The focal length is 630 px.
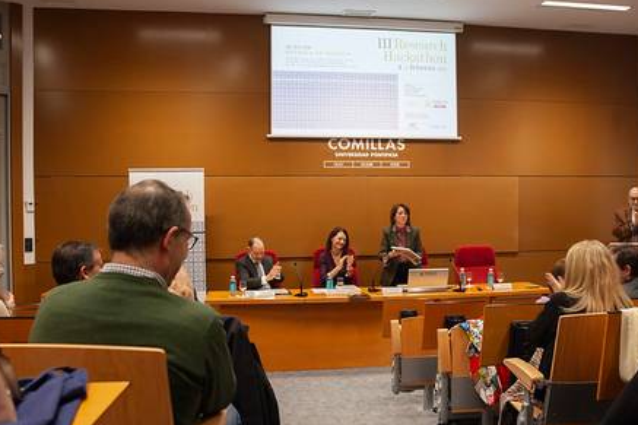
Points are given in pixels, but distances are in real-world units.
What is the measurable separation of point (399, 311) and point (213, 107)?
11.5ft

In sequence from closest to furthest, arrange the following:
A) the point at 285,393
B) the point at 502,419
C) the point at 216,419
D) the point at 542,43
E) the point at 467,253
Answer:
the point at 216,419, the point at 502,419, the point at 285,393, the point at 467,253, the point at 542,43

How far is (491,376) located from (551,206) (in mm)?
5026

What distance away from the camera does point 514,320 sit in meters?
3.12

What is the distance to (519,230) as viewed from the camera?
7709 mm

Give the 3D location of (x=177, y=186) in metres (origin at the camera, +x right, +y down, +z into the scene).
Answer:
(-1.51, -0.28, 6.85)

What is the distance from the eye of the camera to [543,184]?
7803 mm

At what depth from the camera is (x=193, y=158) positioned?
23.5 ft

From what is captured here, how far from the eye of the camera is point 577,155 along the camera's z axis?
25.9ft

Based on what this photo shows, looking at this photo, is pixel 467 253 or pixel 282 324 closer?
pixel 282 324

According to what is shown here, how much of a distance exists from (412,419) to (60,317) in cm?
289

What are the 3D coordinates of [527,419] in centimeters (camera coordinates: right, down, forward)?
(92, 91, 276)

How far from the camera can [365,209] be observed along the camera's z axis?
7.41 m

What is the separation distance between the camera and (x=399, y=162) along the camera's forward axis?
745cm

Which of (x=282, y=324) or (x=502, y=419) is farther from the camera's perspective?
(x=282, y=324)

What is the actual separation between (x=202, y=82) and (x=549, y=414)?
5.53 meters

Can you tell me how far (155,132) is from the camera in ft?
23.4

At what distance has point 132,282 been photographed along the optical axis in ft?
5.89

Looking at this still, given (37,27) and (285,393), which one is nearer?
(285,393)

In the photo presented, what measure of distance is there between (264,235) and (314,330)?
7.01 feet

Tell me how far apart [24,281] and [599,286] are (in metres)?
6.00

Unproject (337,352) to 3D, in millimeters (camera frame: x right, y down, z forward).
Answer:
(162, 1182, 5344)

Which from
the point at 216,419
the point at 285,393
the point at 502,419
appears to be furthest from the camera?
the point at 285,393
